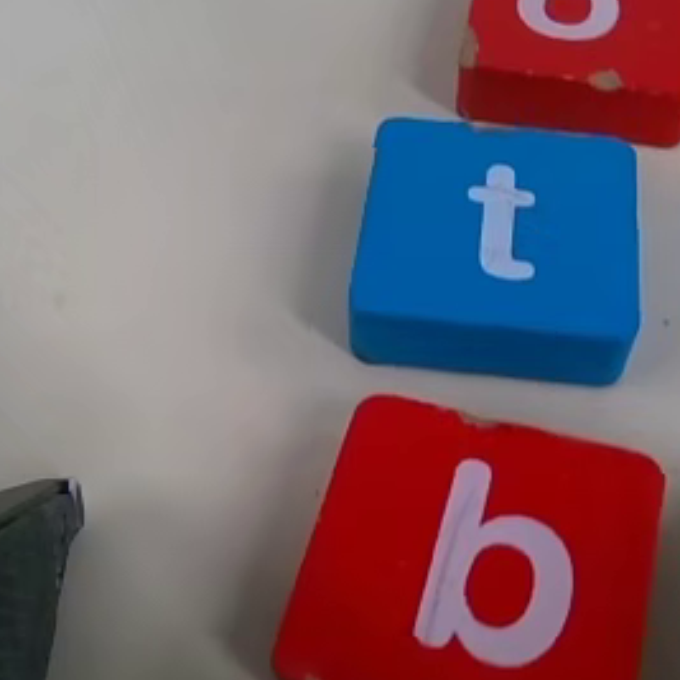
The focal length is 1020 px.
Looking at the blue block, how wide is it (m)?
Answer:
It measures about 0.030 m.
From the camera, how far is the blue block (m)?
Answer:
0.109 m, roughly.
